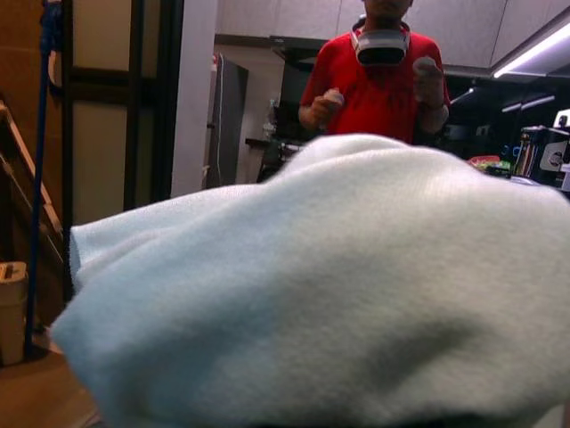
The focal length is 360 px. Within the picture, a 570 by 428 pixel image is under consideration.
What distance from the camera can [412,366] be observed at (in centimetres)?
8.2

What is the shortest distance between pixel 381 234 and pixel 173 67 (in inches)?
42.02

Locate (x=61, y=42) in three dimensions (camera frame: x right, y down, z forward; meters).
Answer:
(-0.704, -0.520, 1.129)

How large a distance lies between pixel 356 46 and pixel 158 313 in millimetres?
1116

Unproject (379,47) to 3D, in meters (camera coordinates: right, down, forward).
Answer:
(0.266, -0.457, 1.026)

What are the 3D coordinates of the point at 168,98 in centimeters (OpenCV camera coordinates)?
(-33.4, -31.3, 102.9)

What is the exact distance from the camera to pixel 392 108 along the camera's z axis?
107.2 centimetres

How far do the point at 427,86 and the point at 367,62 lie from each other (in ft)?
0.619

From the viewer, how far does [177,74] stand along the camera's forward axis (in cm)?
102.5

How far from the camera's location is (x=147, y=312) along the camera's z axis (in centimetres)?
7.7

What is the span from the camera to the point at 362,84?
107.4 cm

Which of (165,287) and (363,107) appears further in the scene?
(363,107)

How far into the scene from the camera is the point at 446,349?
81 mm

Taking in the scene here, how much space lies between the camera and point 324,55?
1114 millimetres

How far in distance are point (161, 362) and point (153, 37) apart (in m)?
1.072

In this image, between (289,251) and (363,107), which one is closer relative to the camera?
(289,251)

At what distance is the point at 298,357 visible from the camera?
74mm

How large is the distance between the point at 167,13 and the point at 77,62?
32.4cm

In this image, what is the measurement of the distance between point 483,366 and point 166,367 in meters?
0.069

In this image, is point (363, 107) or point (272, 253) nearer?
point (272, 253)

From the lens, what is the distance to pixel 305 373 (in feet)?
0.242
